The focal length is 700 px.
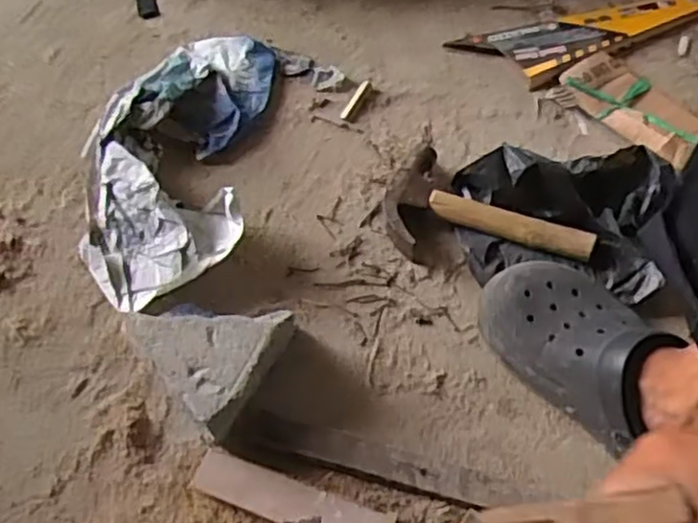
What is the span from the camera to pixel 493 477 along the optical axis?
0.605 m

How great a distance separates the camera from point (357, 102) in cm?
82.2

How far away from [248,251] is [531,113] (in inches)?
14.32

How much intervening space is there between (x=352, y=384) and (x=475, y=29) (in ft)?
1.582

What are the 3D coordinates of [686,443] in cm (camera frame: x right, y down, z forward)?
(16.3, 8.8, 34.0)

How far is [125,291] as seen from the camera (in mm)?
708

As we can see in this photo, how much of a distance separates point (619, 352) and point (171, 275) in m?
0.422

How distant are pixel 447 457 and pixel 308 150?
0.368m

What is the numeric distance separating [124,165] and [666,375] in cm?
55.7

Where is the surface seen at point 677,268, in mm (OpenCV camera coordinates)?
(252, 6, 541)

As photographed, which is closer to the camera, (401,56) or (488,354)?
(488,354)

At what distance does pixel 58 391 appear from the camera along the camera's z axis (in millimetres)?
676

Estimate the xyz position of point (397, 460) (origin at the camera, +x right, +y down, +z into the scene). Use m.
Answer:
(0.042, 0.172, 0.609)

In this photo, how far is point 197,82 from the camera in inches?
32.14

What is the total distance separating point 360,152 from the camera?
31.47 inches

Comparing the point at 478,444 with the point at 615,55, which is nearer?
the point at 478,444

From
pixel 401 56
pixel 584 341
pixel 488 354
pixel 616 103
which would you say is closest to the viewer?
pixel 584 341

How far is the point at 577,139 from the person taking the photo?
2.556 feet

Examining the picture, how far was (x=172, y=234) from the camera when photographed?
2.325 ft

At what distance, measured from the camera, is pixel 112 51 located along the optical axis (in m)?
0.889

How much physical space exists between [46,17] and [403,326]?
0.636m

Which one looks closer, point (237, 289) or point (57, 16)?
point (237, 289)

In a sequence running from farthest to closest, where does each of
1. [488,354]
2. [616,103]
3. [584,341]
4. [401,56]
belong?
[401,56]
[616,103]
[488,354]
[584,341]
